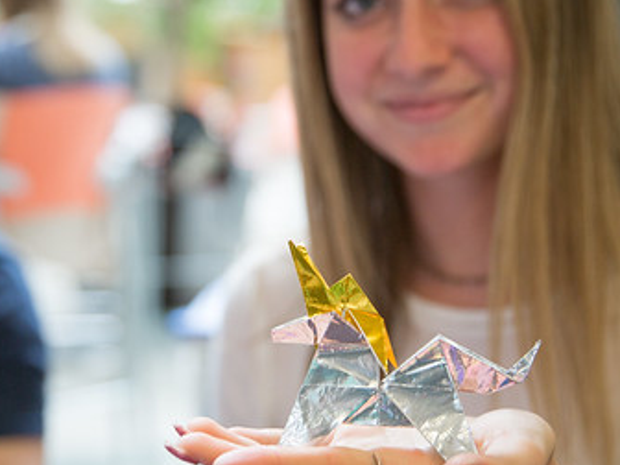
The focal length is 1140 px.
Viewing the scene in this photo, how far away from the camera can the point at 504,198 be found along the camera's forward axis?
2.52ft

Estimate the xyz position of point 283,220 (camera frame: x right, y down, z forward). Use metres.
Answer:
(-0.10, -0.05, 4.33)

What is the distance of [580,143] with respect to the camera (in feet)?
2.65

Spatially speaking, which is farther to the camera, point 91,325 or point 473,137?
point 91,325

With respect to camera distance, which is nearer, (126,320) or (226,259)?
(126,320)

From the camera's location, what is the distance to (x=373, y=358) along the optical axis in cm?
49

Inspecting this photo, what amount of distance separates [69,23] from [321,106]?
253 centimetres

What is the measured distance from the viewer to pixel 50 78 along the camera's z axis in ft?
10.1

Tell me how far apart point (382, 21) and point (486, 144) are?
0.11 m

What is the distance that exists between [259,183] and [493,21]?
391cm

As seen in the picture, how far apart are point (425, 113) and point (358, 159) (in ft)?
0.38

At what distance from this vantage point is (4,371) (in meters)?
1.10

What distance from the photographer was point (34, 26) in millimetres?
3218

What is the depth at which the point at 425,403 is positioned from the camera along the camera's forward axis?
0.48 metres

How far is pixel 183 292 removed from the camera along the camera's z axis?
4.50 m

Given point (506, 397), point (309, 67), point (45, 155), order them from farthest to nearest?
point (45, 155), point (309, 67), point (506, 397)

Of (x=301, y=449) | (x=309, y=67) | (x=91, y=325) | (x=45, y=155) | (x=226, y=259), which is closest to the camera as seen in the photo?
(x=301, y=449)

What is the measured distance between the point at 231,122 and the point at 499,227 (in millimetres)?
4157

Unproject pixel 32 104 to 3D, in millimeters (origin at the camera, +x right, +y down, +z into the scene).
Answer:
(-736, -340, 2968)

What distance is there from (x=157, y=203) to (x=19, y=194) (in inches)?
57.6

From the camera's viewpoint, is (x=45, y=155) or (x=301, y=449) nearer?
(x=301, y=449)

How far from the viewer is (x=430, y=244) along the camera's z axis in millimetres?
875

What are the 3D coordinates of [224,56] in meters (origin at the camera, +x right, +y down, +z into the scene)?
(-0.41, -0.85, 5.47)
